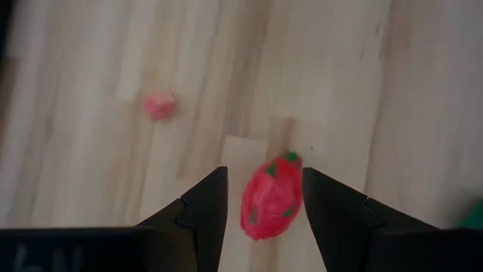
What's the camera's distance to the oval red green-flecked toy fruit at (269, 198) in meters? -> The camera is 0.183 m from the oval red green-flecked toy fruit at (269, 198).
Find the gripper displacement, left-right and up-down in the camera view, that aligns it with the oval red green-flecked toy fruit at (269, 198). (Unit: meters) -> Jog 0.009 m right and 0.049 m down.
